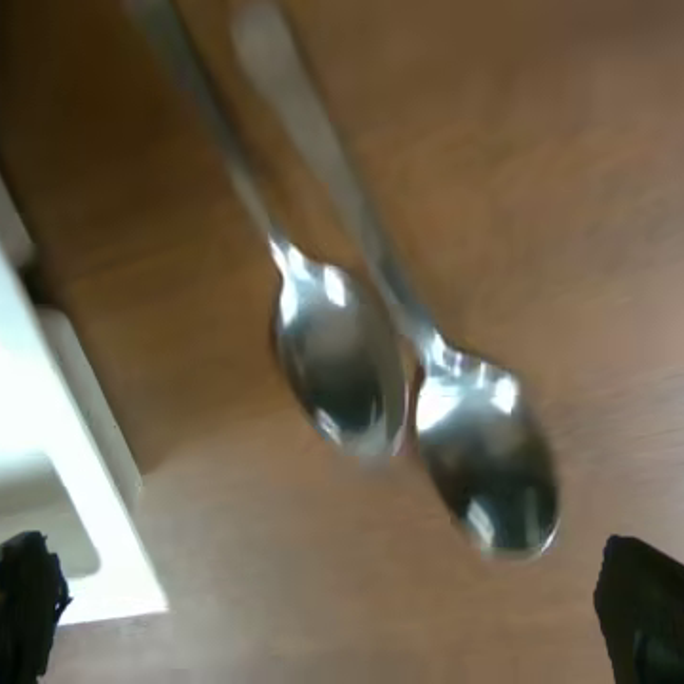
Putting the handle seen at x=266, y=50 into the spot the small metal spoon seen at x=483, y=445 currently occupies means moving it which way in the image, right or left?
right

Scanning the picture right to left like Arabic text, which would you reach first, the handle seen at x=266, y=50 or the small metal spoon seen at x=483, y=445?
the small metal spoon

